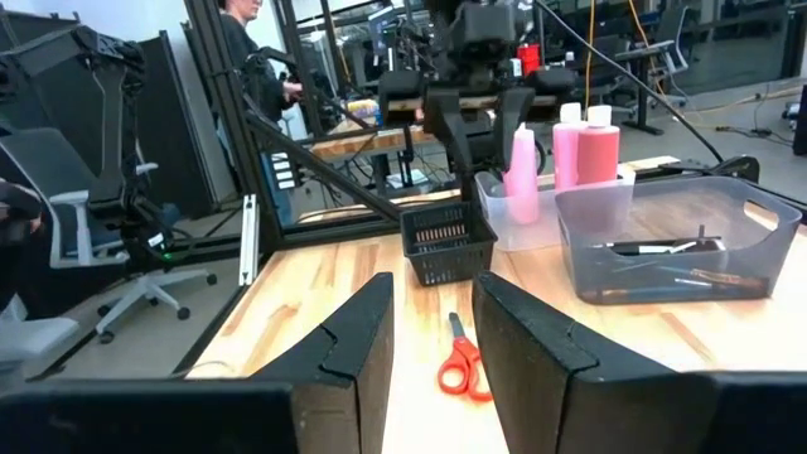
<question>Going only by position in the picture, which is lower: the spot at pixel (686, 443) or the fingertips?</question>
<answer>The spot at pixel (686, 443)</answer>
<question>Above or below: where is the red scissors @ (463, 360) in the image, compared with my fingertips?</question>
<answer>Below</answer>
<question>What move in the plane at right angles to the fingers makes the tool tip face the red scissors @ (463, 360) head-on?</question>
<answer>Right 4.6 cm and down 19.4 cm</answer>
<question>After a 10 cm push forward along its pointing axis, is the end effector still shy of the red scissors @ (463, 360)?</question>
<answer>Yes</answer>
